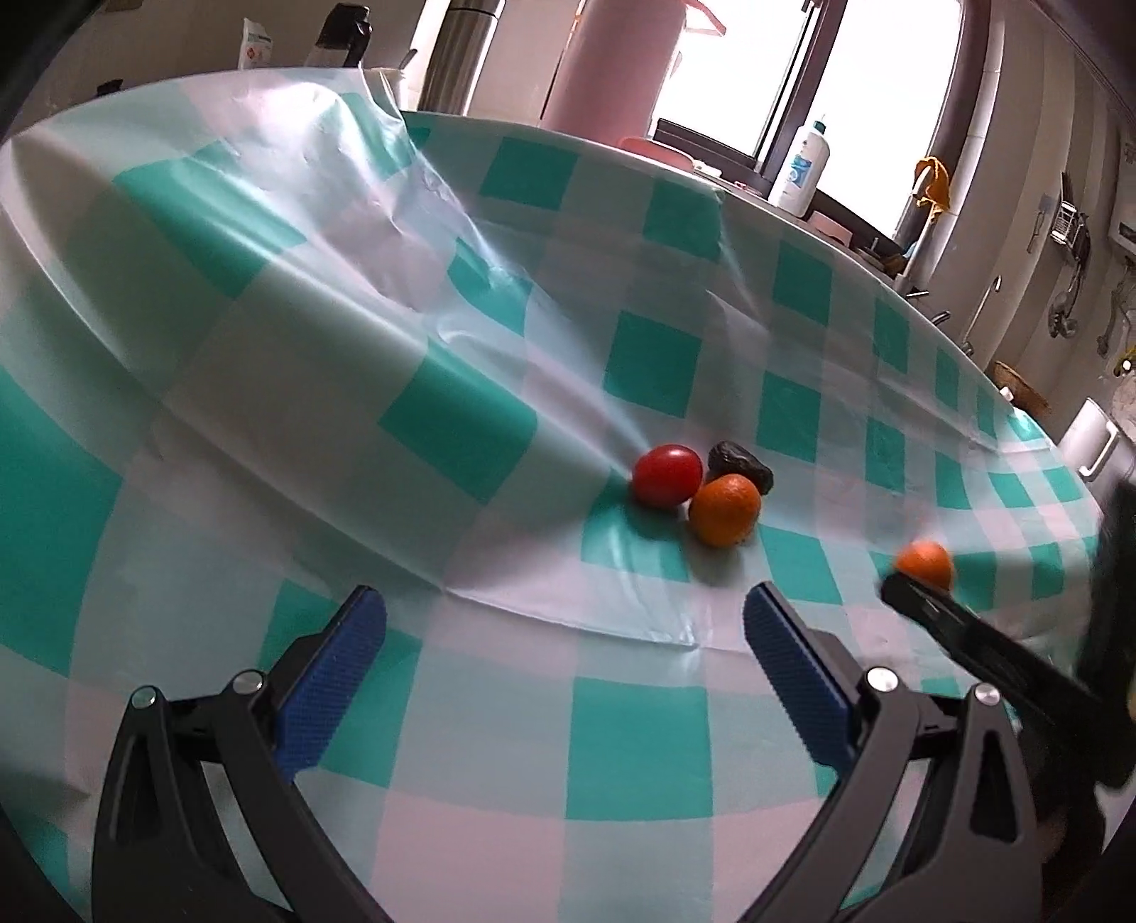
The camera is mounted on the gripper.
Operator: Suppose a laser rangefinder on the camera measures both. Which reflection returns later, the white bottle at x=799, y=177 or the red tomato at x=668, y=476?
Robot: The white bottle
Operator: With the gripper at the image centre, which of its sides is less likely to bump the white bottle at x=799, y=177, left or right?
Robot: Left
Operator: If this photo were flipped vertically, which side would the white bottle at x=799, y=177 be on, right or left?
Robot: Right
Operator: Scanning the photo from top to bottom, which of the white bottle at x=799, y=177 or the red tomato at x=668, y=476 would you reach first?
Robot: The white bottle
